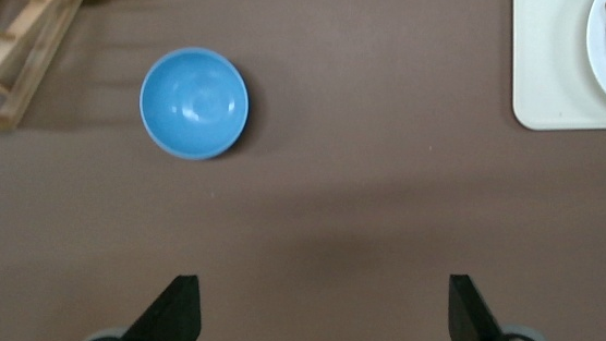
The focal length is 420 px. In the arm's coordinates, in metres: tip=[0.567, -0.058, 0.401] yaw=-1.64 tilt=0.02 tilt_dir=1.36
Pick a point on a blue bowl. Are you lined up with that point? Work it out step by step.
Blue bowl: pixel (194, 102)
Spot straight below the gripper: (352, 145)
Error right in the picture ≈ -0.207 m
Error up in the picture ≈ 0.061 m
Picture right, in the arm's axes = (cos(yaw), sin(yaw)) = (cos(-1.64), sin(-1.64)) = (-0.069, -0.998)
Picture up, in the arm's axes = (-sin(yaw), cos(yaw)) = (0.998, -0.069)
Move = error right × picture right + error up × picture up = -0.207 × (-0.069, -0.998) + 0.061 × (0.998, -0.069) = (0.075, 0.202) m
Goal = tip + move = (0.567, -0.058) + (0.075, 0.202) = (0.642, 0.144) m
Length of the move = √(0.075² + 0.202²) = 0.215 m
Lined up (within 0.02 m)? 0.215 ≥ 0.02, so no
